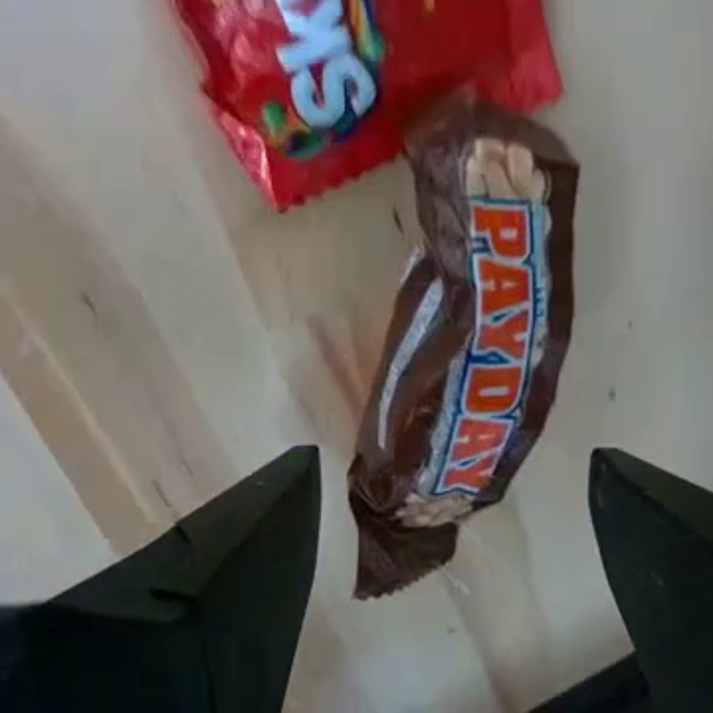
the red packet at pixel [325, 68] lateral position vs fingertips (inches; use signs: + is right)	-0.9
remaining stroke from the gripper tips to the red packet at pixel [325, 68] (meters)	0.019
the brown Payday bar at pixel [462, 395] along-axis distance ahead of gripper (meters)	0.008
